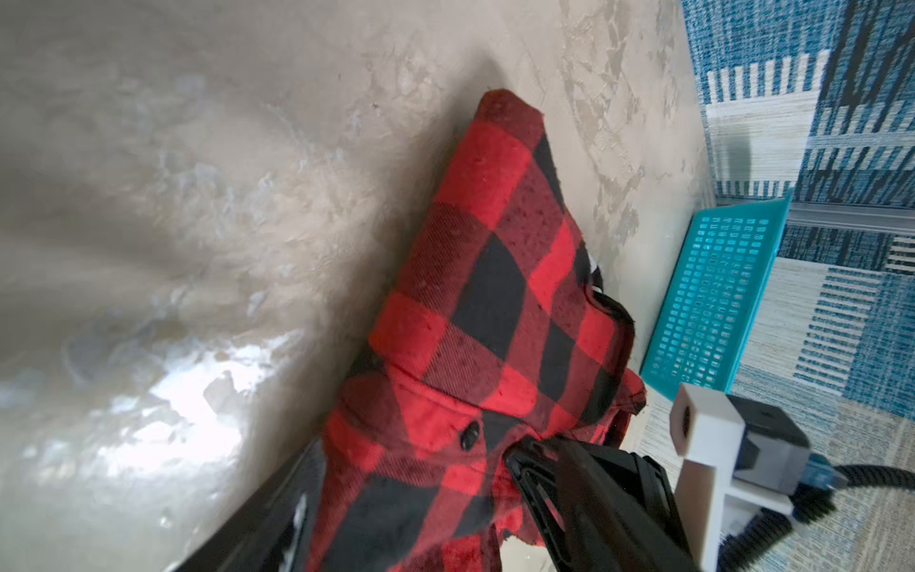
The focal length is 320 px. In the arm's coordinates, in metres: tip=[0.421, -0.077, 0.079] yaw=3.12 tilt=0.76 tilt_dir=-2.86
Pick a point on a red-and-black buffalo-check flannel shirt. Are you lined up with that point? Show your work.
Red-and-black buffalo-check flannel shirt: pixel (493, 358)
Spot straight below the gripper: (372, 402)
Gap right in the image ~ 0.061 m
Gap up in the image ~ -0.002 m
Image right, in the arm's axes = (cos(yaw), sin(yaw)) = (cos(3.12), sin(3.12)) = (-1.000, 0.022)
Image up, in the arm's axes = (-sin(yaw), cos(yaw)) = (-0.022, -1.000)
Move = gap right * image right + gap up * image up = 0.061 * (-1.000, 0.022) + (-0.002) * (-0.022, -1.000) = (-0.061, 0.003) m
New position = tip + move = (0.421, -0.077) + (-0.061, 0.003) = (0.360, -0.074) m
Distance to move = sqrt((-0.061)**2 + 0.003**2) = 0.061 m
Lined up (within 0.02 m)? 0.061 >= 0.02, so no
